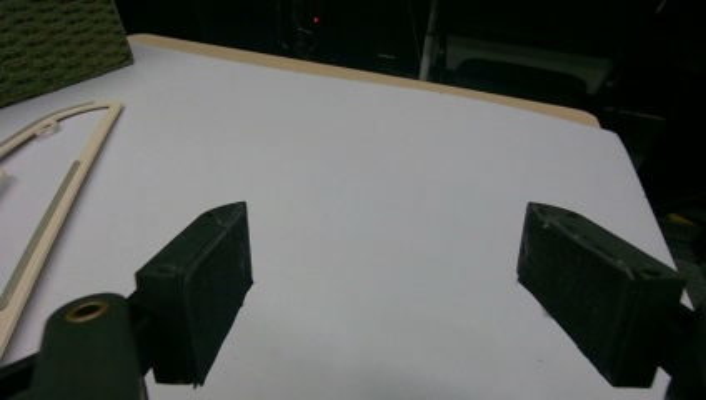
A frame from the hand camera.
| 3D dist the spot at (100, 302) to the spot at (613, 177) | 39 cm |
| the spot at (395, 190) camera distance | 30 cm |
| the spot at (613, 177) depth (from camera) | 33 cm |
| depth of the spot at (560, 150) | 36 cm |
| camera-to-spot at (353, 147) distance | 35 cm |
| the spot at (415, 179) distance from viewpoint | 31 cm |
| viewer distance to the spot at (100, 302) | 6 cm |
